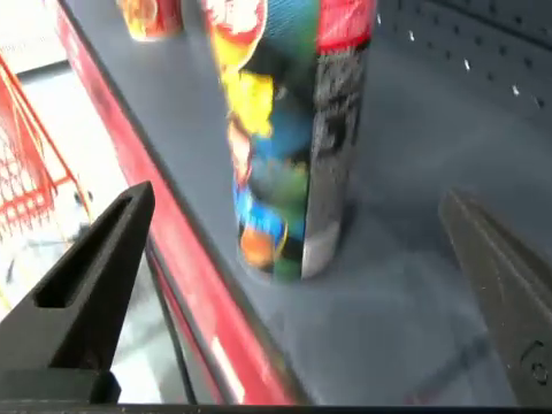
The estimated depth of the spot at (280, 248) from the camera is 20.9 cm.
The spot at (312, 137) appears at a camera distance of 15.1 cm.
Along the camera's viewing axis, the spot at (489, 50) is 33.6 cm out.
